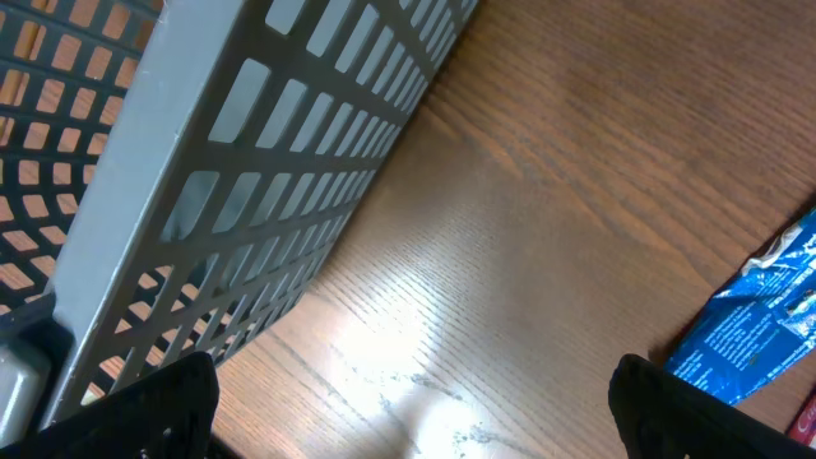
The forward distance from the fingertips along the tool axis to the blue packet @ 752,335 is 145 mm.
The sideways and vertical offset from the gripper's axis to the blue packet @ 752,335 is 229 mm right and 112 mm down.
